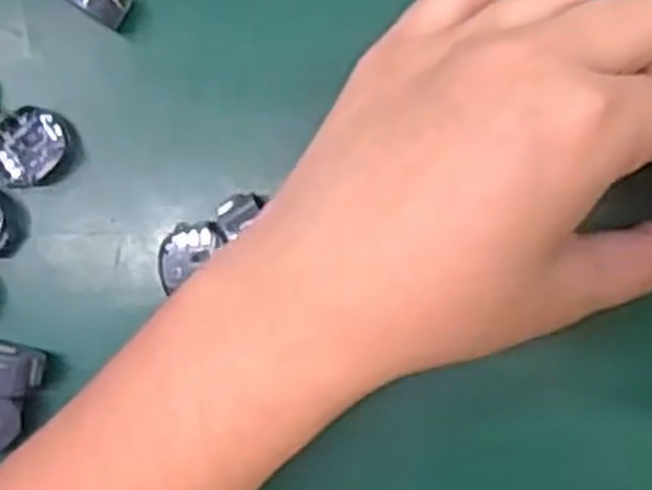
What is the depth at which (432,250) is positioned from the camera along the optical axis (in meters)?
0.241

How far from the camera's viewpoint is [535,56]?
0.246 metres

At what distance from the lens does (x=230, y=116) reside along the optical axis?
32.5cm

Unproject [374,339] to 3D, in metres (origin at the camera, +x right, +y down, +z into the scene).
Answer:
(0.012, 0.024, 0.242)

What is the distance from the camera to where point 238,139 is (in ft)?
1.067

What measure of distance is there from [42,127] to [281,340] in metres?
0.132

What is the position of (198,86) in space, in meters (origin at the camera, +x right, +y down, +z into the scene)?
(-0.045, -0.055, 0.326)

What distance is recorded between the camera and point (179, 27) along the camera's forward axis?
0.324m

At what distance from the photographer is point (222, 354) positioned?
24.7cm

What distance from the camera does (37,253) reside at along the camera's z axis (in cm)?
32.9

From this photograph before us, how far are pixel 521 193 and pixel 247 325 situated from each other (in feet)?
0.255

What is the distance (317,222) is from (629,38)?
0.314 ft

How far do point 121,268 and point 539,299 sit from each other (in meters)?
0.147

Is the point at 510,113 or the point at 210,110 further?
the point at 210,110

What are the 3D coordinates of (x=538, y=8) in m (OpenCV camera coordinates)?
(0.058, -0.065, 0.267)

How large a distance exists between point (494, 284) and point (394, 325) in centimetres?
2.8

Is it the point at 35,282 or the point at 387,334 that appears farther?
the point at 35,282

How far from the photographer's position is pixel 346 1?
319mm

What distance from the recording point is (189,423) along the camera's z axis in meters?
0.247

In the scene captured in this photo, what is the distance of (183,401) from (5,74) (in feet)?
0.502

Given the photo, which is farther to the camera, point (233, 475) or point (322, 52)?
point (322, 52)
